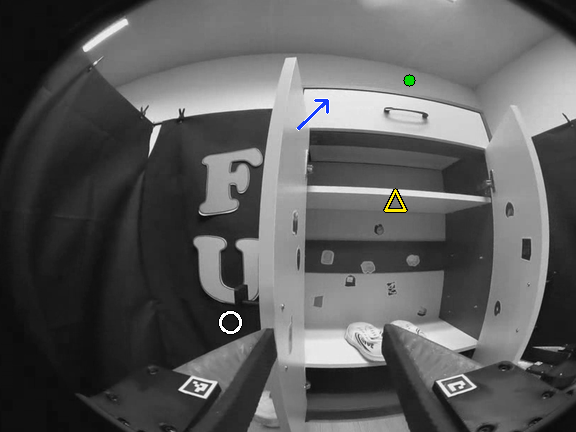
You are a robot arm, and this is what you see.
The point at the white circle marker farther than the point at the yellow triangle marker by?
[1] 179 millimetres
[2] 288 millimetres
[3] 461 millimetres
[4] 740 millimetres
[2] 288 millimetres
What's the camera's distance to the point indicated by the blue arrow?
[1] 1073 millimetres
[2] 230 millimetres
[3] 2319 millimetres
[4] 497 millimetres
[4] 497 millimetres
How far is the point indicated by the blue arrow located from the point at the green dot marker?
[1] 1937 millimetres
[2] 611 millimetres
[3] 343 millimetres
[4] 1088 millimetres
[4] 1088 millimetres
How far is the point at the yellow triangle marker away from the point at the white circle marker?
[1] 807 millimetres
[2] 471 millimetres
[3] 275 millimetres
[1] 807 millimetres
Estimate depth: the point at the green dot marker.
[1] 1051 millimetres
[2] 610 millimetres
[1] 1051 millimetres
